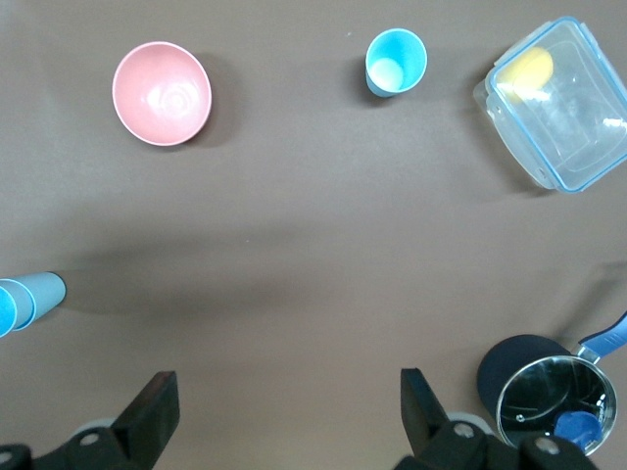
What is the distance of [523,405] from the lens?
0.59 m

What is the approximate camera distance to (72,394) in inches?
25.15

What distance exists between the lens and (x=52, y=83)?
558 mm

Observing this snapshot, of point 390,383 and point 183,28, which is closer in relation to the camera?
point 183,28

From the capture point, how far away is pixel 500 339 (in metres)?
0.61

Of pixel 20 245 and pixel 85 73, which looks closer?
pixel 85 73

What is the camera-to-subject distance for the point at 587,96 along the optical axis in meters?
0.50

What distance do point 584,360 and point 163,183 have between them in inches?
26.26

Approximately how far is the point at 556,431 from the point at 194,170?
641 mm

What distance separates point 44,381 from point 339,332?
50.6cm

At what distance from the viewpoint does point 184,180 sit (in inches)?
22.75

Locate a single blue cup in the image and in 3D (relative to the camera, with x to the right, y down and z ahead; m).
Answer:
[394,61], at (0.112, -0.251, 0.539)

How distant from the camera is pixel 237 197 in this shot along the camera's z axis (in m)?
0.58

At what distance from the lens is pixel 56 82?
0.56 metres

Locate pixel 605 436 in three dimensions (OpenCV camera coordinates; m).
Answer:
(0.415, 0.286, 0.539)

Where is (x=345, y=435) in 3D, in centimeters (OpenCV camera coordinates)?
(5.0, 33.9, 64.3)

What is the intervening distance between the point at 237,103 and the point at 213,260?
24.3cm

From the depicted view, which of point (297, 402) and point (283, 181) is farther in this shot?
point (297, 402)
